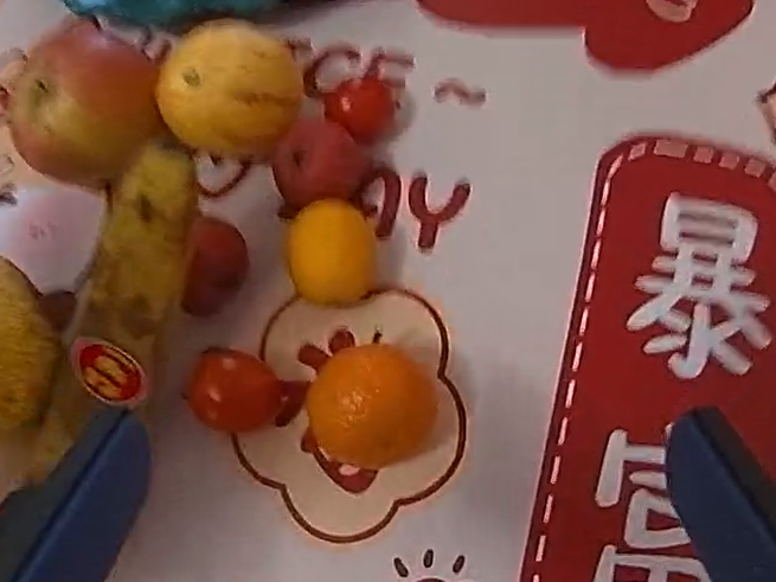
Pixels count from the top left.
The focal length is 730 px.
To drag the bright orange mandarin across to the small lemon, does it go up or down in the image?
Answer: Up
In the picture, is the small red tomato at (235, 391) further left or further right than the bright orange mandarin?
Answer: Left
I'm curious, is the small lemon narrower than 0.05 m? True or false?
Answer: True
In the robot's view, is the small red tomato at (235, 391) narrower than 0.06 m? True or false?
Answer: True
